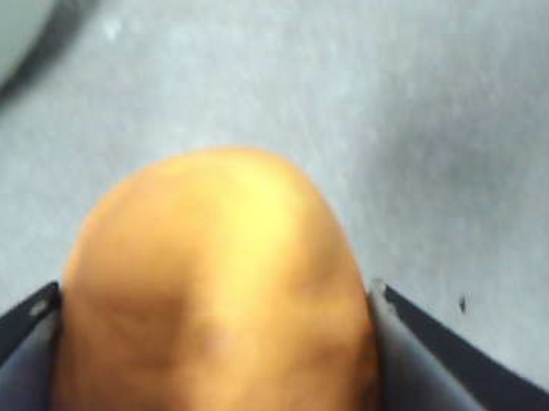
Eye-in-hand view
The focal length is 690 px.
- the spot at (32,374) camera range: 10.7 cm
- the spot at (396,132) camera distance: 31.3 cm
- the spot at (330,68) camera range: 32.0 cm
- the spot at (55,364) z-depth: 11.7 cm
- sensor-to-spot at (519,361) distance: 29.8 cm
